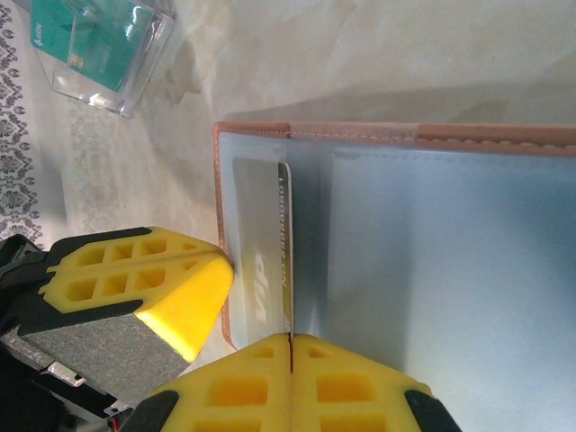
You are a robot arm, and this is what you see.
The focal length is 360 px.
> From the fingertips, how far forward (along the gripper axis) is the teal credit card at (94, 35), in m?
0.160 metres
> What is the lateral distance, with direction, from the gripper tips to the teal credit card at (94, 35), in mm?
Left 111 millimetres
